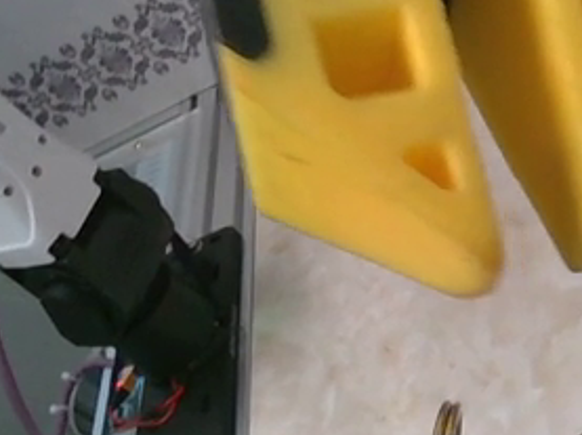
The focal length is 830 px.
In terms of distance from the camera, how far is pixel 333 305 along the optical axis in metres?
0.538

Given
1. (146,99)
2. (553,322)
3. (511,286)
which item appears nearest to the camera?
(553,322)

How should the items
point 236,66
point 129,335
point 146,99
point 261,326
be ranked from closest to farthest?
point 236,66, point 129,335, point 261,326, point 146,99

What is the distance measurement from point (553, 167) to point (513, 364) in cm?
35.2

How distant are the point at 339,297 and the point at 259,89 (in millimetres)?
453

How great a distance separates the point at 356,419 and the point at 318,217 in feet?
1.261

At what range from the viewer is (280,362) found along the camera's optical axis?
532mm

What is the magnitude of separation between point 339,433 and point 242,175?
11.00 inches

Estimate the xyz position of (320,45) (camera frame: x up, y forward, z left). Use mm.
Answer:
(20, 95, -4)

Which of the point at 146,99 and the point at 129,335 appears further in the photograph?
the point at 146,99

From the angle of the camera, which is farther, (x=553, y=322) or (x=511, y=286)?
(x=511, y=286)

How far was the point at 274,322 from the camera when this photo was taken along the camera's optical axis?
55.9cm

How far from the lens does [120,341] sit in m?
0.520

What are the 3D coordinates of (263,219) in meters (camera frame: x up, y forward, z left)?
(-0.002, 0.636, 0.019)

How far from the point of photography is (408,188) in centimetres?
9.2

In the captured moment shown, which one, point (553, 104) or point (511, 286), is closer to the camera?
point (553, 104)

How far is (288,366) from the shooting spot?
0.526 meters

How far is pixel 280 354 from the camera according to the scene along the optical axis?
0.536m

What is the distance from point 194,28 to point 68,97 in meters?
0.144

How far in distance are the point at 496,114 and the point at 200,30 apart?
2.227 feet

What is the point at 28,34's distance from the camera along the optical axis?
781 mm

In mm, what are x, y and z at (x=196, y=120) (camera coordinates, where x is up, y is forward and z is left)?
(89, 789, 84)

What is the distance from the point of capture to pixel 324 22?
93 mm
